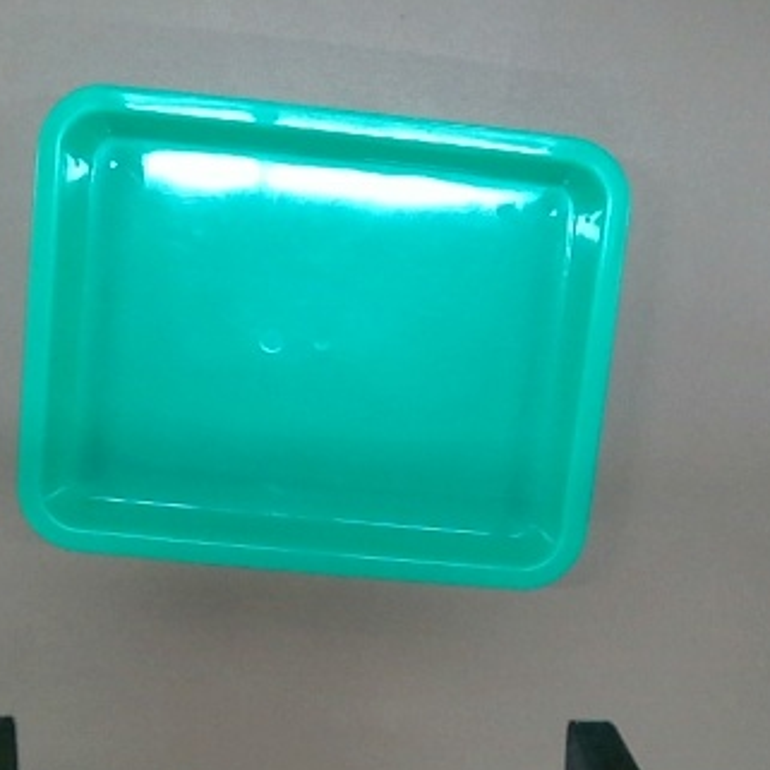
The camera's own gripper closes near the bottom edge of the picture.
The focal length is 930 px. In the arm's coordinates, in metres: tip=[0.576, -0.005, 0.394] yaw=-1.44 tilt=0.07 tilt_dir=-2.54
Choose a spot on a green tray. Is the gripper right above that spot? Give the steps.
Green tray: pixel (322, 329)
Going straight down, the gripper lands at: (314, 393)
Offset right in the picture ~ 0.006 m
Offset up in the picture ~ 0.039 m
Picture right, in the arm's axes = (cos(yaw), sin(yaw)) = (cos(-1.44), sin(-1.44)) = (0.130, -0.991)
Picture up, in the arm's axes = (-sin(yaw), cos(yaw)) = (0.991, 0.130)
Move = offset right * picture right + offset up * picture up = 0.006 * (0.130, -0.991) + 0.039 * (0.991, 0.130) = (0.039, -0.001) m
New position = tip + move = (0.576, -0.005) + (0.039, -0.001) = (0.615, -0.006) m
Length of the move = sqrt(0.039**2 + (-0.001)**2) = 0.039 m
Lined up (within 0.02 m)? 0.039 >= 0.02, so no
